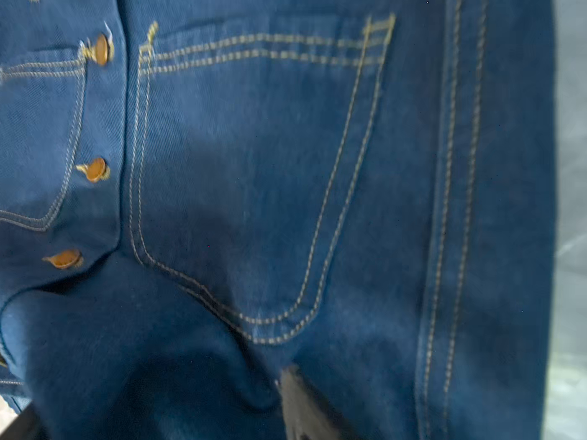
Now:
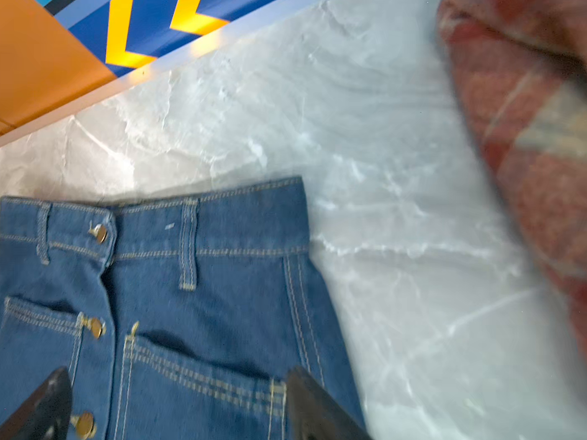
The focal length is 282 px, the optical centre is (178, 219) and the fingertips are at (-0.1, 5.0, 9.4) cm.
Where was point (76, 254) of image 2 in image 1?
out of view
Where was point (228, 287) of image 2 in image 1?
out of view
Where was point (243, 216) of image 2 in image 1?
out of view
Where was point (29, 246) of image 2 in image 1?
out of view
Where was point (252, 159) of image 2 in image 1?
out of view
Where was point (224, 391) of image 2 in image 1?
[286, 46]
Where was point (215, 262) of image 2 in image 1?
out of view
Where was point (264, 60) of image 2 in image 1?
out of view
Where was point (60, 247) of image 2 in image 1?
out of view
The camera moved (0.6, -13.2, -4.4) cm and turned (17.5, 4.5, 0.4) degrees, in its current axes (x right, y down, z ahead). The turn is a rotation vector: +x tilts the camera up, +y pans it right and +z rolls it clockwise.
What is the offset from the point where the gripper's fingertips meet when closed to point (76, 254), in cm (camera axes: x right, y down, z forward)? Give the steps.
In image 1: out of view, so can't triangulate
Depth: about 26.6 cm
Right of the camera: about -9.6 cm
Down from the camera: about 3.1 cm
From the fingertips = (right, down, depth) - fingertips = (-9.6, 3.1, 26.6) - (-0.1, 5.0, 9.4) = (-9.5, -1.9, 17.2) cm
Between the fingers? no
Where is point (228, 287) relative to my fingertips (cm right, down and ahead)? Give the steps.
In image 1: out of view, so can't triangulate
Depth: about 19.3 cm
Right of the camera: about 3.4 cm
Down from the camera: about 4.3 cm
From the fingertips = (right, down, depth) - fingertips = (3.4, 4.3, 19.3) - (-0.1, 5.0, 9.4) = (3.5, -0.7, 9.9) cm
Between the fingers? no
